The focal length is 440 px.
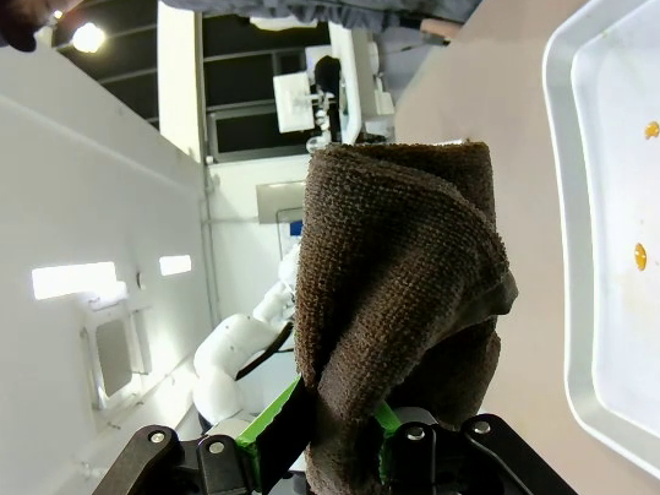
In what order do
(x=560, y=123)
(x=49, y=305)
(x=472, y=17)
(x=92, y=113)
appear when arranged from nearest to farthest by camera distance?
1. (x=560, y=123)
2. (x=472, y=17)
3. (x=49, y=305)
4. (x=92, y=113)

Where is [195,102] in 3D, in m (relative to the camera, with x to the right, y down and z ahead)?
(-1.651, -1.799, 5.166)

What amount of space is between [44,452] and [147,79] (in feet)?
15.005

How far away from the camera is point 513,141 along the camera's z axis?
1.680 ft

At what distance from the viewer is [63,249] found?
2469mm

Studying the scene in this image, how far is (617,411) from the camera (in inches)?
12.78

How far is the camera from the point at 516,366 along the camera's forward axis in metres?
0.558

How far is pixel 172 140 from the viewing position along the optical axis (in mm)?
5106

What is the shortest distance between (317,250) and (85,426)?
9.486 ft

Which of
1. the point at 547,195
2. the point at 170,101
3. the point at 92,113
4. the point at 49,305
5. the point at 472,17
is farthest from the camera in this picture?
the point at 170,101

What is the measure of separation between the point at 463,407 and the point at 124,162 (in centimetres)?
394.5

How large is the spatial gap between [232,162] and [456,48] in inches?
213.37

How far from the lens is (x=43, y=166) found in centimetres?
231.9

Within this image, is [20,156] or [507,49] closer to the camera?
[507,49]

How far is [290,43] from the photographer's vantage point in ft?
18.054

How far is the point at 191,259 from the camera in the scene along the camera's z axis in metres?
5.045

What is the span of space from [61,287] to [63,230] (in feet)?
1.204

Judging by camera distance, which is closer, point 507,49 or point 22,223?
point 507,49

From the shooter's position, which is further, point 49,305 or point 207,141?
point 207,141

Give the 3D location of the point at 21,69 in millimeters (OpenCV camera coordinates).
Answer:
(-1812, -1067, 2052)

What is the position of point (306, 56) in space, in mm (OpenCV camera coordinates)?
(-289, -2494, 5507)

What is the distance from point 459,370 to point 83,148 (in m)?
3.350

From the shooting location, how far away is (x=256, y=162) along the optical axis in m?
5.834
